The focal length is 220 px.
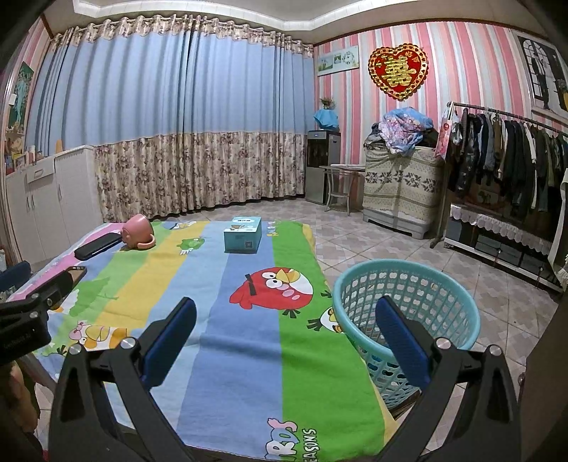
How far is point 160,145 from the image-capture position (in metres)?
1.997

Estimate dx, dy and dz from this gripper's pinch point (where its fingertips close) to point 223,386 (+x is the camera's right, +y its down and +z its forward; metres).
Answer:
(-0.061, 0.114, 0.041)

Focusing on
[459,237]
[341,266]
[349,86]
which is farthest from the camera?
[349,86]

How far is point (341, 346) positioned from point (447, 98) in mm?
2619

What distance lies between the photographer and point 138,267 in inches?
14.85

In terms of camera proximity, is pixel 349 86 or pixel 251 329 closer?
pixel 251 329

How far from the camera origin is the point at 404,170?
1.780m

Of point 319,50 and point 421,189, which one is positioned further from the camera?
point 319,50

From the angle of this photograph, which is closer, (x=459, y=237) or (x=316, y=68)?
(x=459, y=237)

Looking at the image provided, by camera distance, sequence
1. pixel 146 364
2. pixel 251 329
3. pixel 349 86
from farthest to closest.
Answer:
pixel 349 86, pixel 251 329, pixel 146 364

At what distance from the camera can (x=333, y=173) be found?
2.764m

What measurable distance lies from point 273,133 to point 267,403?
3034 millimetres

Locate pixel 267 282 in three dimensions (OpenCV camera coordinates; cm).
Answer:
(-2.9, 8.2, 36.1)

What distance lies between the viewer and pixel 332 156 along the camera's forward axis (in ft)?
9.255

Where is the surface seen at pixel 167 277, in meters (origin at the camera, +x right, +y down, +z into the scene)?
(-0.218, 0.082, 0.357)

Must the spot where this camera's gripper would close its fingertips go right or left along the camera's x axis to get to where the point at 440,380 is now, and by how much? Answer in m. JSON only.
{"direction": "right", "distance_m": 0.047}

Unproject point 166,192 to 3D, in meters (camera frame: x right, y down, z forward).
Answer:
(-1.364, -0.471, 2.217)

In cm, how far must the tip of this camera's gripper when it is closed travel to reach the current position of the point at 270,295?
21.0

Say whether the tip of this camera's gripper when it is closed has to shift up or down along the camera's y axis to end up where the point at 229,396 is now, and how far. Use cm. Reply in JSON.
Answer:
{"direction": "down", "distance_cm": 11.8}

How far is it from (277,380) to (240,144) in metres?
2.788

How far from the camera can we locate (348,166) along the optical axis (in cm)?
256.1

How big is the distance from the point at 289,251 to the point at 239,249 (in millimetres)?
108

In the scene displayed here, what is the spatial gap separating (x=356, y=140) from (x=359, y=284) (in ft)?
9.027

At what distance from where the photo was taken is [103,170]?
1.637m

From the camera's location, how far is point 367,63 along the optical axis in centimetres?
209.4

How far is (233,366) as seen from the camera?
0.638 ft

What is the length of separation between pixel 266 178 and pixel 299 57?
2038 millimetres
